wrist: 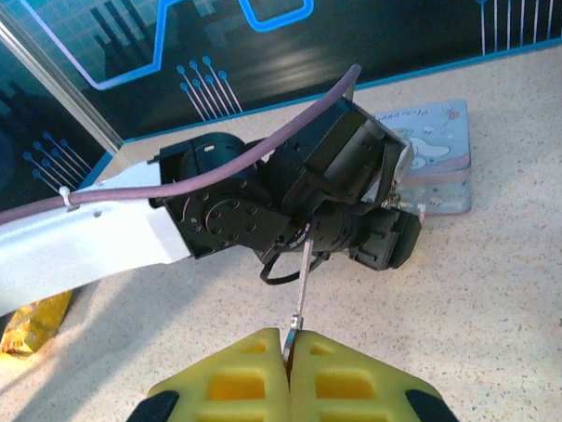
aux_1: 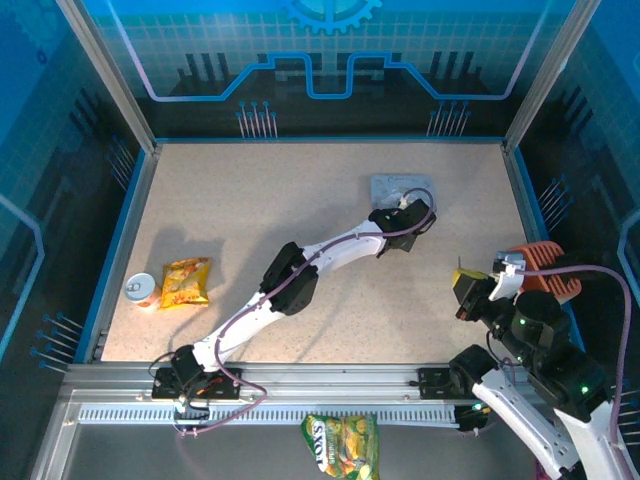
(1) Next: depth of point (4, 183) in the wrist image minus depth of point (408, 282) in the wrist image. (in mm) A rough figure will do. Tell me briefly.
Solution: 405 millimetres behind.
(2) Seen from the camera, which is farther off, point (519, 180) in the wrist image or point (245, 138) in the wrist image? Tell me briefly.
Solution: Farther: point (245, 138) in the wrist image
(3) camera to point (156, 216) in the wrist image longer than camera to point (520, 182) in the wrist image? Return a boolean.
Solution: false
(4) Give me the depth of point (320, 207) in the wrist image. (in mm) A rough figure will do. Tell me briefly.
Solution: Roughly 276 millimetres from the viewpoint.
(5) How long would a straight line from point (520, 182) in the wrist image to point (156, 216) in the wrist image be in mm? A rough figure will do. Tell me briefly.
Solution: Just about 410 millimetres.
